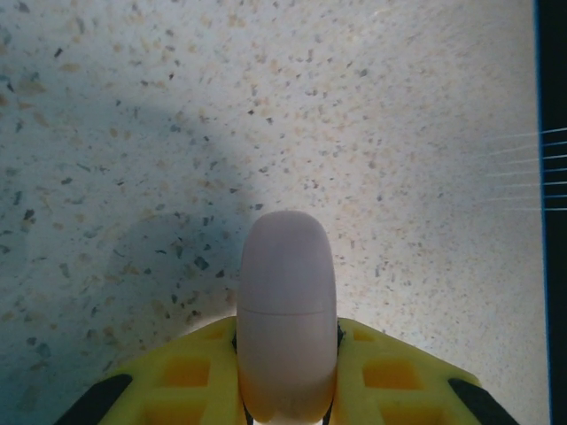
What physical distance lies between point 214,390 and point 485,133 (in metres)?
0.309

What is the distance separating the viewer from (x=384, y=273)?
17.4 cm

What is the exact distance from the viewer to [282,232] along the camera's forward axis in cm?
7.3

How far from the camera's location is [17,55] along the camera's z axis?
7.4 centimetres

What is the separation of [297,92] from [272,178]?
1.45 inches

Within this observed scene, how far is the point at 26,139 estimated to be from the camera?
0.245 feet

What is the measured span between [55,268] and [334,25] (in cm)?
14.1

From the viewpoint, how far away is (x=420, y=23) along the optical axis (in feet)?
0.688

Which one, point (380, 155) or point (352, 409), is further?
point (380, 155)

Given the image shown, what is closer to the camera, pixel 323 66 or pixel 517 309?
pixel 323 66

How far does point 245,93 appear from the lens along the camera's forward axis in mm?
116

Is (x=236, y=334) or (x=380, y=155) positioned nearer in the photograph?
(x=236, y=334)

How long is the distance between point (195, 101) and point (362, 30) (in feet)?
0.347

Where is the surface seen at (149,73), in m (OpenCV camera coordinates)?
(-0.037, -0.038, 0.094)

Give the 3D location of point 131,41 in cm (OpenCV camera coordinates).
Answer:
(-4.0, -4.5, 9.1)

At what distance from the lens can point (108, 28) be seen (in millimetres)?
87

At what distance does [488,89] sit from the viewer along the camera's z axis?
29.9 centimetres
